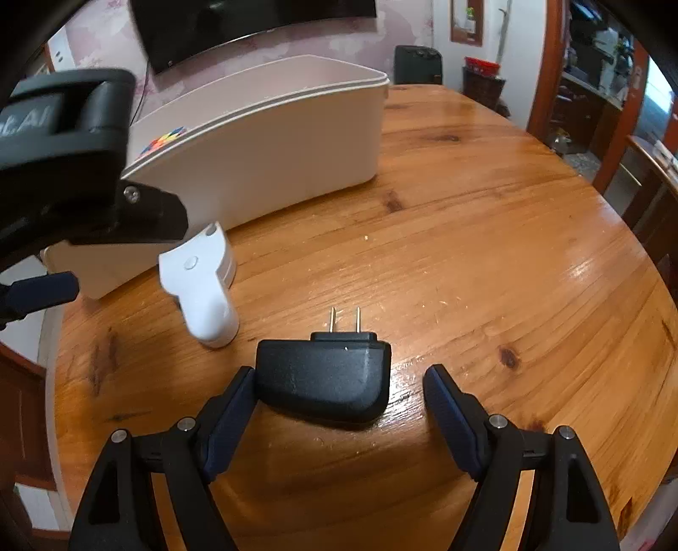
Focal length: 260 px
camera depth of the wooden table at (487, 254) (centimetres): 15.1
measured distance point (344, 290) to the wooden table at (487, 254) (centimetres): 9.7
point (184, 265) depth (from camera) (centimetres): 14.6
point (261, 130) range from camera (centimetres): 12.1
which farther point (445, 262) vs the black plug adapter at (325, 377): point (445, 262)
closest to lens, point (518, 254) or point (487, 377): point (487, 377)
